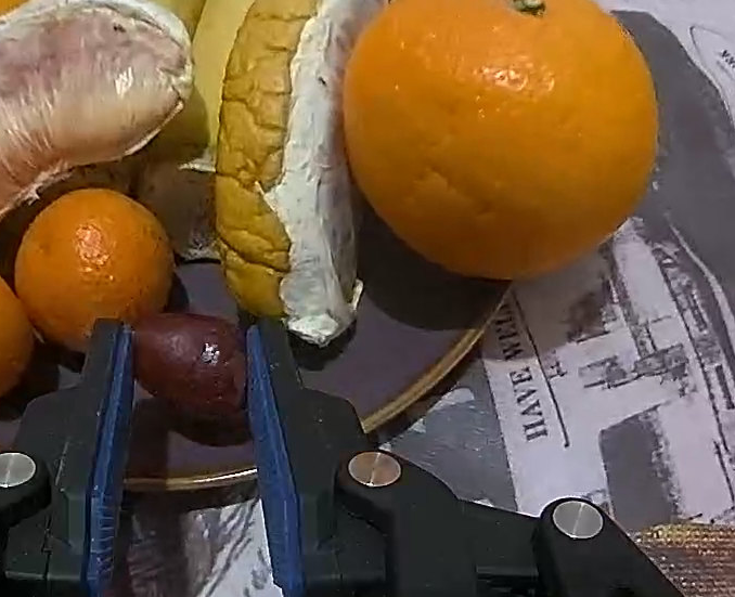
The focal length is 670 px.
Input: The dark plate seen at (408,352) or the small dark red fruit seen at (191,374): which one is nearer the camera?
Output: The small dark red fruit.
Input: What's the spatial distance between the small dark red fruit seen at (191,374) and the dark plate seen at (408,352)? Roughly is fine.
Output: ~5cm.
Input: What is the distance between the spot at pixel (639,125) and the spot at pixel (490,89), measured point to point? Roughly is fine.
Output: ~3cm.
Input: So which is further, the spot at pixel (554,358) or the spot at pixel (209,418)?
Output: The spot at pixel (554,358).
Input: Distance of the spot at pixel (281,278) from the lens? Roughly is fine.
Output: ~13cm.
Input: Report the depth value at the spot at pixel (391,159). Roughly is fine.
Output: ~12cm.
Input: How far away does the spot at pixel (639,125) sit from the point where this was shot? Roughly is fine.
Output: ~12cm.
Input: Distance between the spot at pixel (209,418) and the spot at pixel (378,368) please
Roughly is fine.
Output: ~4cm.
